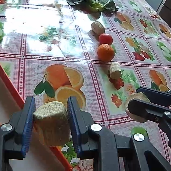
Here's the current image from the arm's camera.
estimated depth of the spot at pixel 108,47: 0.274 meters
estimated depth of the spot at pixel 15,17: 0.273 meters
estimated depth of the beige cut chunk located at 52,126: 0.109 meters
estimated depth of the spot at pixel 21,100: 0.156 meters
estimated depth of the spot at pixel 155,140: 0.234 meters
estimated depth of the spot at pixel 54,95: 0.210 meters
